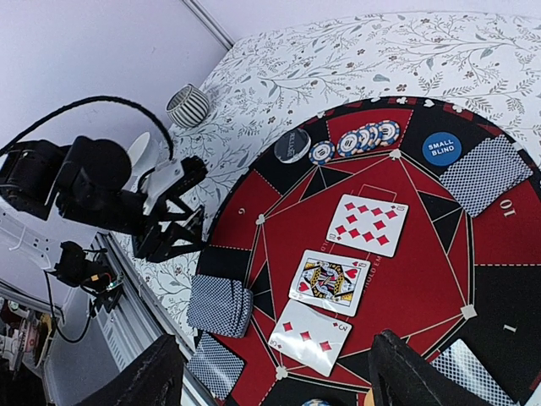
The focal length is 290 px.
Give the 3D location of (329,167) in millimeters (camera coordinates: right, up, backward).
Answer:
(77, 45, -380)

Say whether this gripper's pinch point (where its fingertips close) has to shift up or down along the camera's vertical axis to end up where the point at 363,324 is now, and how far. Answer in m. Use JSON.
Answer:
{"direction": "down", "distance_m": 0.071}

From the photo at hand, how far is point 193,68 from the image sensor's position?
2.692 feet

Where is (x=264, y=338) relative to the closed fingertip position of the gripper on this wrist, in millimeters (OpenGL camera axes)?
(-11, -109, -221)

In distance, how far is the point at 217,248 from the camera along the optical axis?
430 mm

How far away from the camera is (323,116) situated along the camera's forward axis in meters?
0.434

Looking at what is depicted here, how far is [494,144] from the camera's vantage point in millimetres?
253

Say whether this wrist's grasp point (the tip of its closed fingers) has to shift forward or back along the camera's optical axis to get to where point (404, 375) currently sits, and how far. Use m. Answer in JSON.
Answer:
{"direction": "back", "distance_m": 0.027}

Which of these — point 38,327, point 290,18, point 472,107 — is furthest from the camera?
point 38,327

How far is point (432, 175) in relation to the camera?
0.290 m

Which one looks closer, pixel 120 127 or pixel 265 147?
pixel 265 147

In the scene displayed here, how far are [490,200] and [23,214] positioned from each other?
0.973m

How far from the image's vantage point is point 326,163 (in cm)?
38.5

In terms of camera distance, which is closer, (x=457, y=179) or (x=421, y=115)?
(x=457, y=179)

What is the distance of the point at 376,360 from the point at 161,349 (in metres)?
0.075

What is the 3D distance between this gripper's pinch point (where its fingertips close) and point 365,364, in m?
0.202

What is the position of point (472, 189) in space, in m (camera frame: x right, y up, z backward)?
(0.211, 0.012, -0.252)

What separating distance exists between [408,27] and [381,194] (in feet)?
1.162

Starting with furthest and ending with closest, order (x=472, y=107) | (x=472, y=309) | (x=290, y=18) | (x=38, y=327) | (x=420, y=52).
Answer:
1. (x=38, y=327)
2. (x=290, y=18)
3. (x=420, y=52)
4. (x=472, y=107)
5. (x=472, y=309)

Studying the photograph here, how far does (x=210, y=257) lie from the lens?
1.402 ft

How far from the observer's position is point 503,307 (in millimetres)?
189

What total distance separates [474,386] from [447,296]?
9.1cm

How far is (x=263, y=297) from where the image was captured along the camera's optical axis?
0.343 metres

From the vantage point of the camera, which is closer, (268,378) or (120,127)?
(268,378)

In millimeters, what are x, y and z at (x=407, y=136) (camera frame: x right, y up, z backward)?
(171, 82, -331)

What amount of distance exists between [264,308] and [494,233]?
272 mm

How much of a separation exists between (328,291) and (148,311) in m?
0.341
